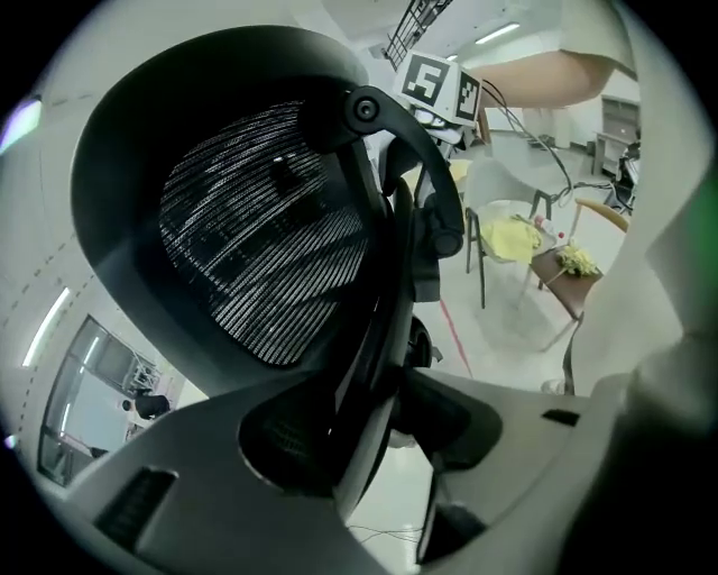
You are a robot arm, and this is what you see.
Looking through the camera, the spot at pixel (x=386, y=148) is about 8 inches away.
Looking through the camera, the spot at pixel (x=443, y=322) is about 44 inches away.
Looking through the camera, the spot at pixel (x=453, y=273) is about 52 inches away.
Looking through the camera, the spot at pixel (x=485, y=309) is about 41 inches away.
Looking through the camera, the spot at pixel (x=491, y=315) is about 39 inches away.
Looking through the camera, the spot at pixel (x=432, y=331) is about 44 inches away.
